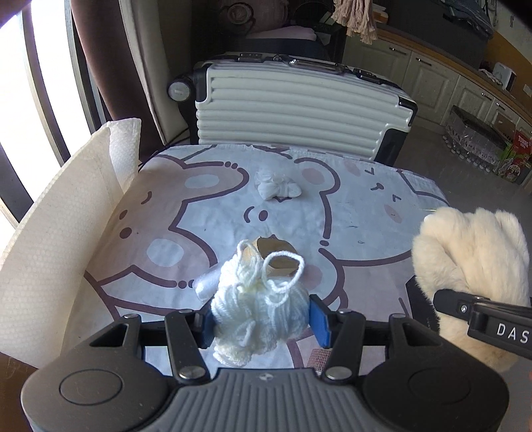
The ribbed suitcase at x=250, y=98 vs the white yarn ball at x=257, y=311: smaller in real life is the white yarn ball.
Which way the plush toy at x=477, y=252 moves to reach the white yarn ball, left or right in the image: left.
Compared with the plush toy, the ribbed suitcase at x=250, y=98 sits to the left in the photo.
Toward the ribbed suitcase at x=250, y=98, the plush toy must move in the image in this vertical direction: up.
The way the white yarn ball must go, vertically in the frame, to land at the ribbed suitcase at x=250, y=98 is up.
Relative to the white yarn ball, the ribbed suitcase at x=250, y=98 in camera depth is farther.
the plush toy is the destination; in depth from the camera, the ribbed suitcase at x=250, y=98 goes closer
